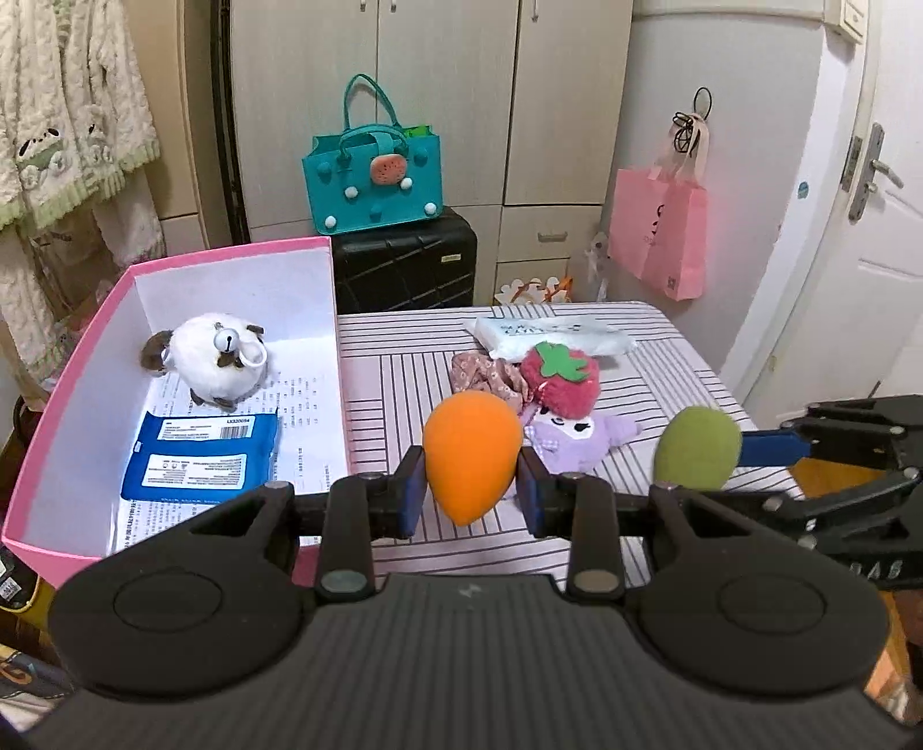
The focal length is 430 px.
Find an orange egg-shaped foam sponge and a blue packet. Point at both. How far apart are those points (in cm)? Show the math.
Orange egg-shaped foam sponge: pixel (472, 436), depth ≈ 14.9 cm
Blue packet: pixel (184, 459), depth ≈ 27.2 cm
Difference across the image ≈ 22.4 cm
Depth difference = 27.2 − 14.9 = 12.3 cm
Distance = √(difference across the image² + depth difference²) = √(22.4² + 12.3²) = 25.6 cm
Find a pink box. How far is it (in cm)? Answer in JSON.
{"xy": [277, 292], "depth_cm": 37.4}
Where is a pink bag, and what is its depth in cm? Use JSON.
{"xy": [658, 222], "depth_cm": 93.2}
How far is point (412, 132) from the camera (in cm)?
92.5
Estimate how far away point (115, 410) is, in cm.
26.1
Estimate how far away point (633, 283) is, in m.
1.15
